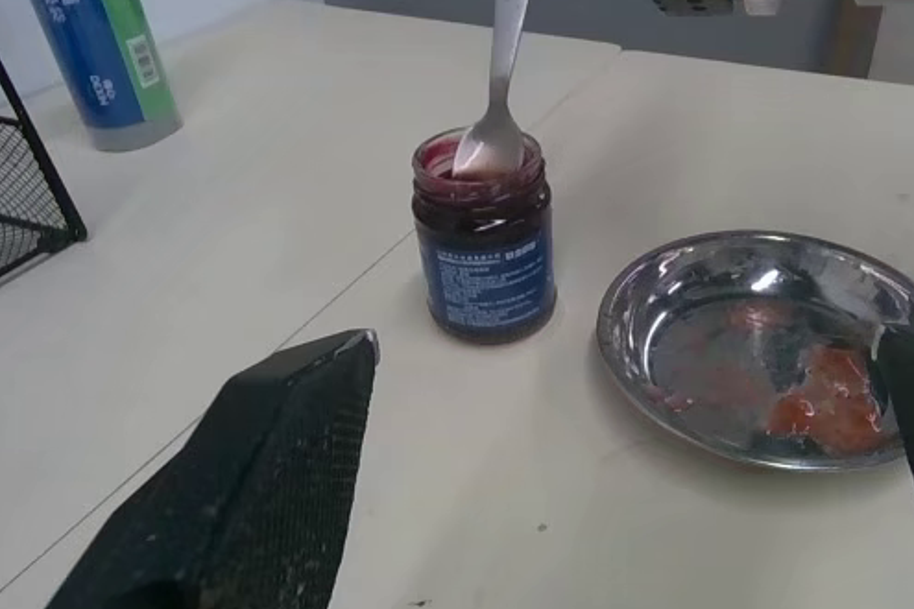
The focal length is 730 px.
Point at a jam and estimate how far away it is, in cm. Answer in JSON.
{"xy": [484, 216], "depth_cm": 27.4}
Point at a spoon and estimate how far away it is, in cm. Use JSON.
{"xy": [499, 61], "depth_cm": 27.0}
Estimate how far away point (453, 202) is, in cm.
27.2
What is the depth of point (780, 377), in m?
0.29
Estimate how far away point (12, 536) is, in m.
0.24
